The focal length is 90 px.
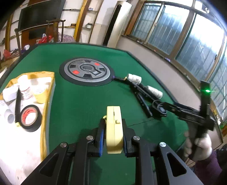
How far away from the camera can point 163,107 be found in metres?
0.201

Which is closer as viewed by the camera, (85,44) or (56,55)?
(56,55)

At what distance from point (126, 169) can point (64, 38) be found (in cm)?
209.9

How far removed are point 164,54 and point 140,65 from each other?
0.883 m

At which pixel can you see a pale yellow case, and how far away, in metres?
(114,111), 0.114 metres

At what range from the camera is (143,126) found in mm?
219

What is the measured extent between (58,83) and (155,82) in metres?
0.478

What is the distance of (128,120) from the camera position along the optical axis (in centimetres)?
21.9

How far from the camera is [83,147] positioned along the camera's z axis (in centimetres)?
6.2

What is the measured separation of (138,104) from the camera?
0.274 metres

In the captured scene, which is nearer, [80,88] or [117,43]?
[80,88]

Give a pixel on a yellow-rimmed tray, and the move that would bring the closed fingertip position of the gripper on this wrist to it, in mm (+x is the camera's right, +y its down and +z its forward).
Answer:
(48, 91), offset (-132, -48, 16)

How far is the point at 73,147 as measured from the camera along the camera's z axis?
66 mm

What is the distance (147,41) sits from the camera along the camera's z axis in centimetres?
131.9

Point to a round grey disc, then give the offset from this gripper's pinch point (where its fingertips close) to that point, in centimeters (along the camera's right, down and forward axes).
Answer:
[86, 71], offset (-9.8, -13.9, 18.4)

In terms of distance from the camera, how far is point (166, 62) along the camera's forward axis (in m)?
0.991

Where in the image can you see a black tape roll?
[29, 118]

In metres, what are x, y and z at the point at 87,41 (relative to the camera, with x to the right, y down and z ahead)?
(-0.624, -1.444, 1.811)

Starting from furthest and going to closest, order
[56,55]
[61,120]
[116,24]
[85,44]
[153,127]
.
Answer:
1. [116,24]
2. [85,44]
3. [56,55]
4. [153,127]
5. [61,120]

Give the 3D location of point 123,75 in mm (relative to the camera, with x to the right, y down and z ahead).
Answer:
(51, -106, 383)

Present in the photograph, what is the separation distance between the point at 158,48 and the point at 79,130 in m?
1.678
